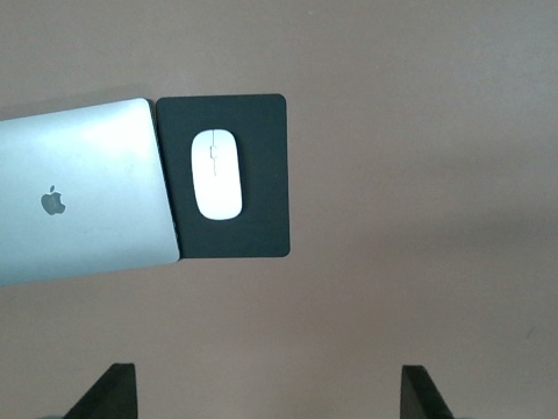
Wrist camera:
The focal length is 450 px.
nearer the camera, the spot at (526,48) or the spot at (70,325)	the spot at (526,48)
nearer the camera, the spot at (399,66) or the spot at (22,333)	the spot at (399,66)
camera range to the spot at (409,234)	0.581 meters
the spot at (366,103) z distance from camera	0.555 meters
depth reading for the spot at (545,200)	0.562 meters
